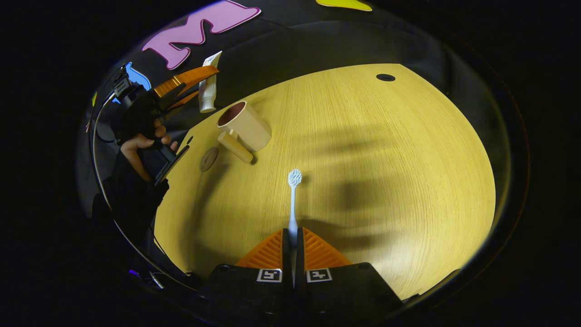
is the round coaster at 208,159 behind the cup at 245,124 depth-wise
Yes.
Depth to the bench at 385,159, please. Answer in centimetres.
18.8 centimetres.
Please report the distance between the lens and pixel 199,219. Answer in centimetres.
30.2 centimetres.
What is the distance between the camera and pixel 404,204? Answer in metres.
0.147 metres.
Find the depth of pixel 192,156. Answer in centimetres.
48.2 centimetres.
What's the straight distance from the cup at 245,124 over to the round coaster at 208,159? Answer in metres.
0.232 metres.
